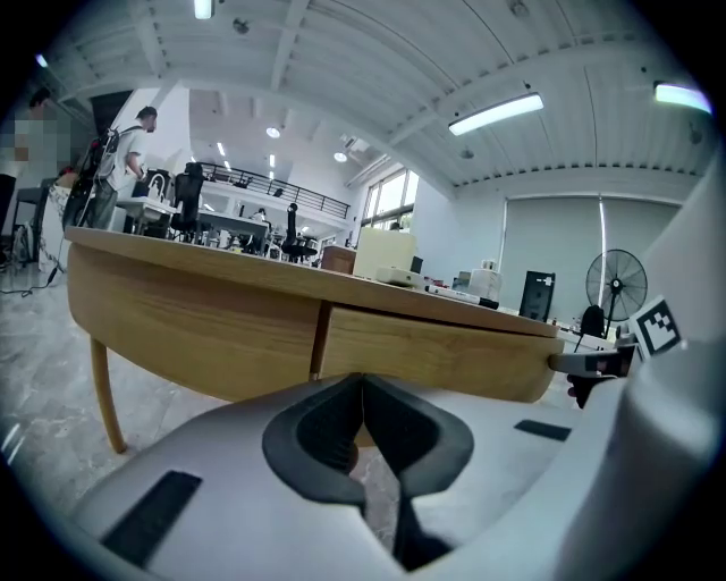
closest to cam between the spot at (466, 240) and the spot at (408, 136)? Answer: The spot at (408, 136) is nearer the lens.
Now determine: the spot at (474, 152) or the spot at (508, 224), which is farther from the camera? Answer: The spot at (508, 224) is further.
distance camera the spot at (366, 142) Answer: 231 centimeters from the camera.
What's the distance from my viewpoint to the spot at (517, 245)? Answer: About 240 centimeters from the camera.
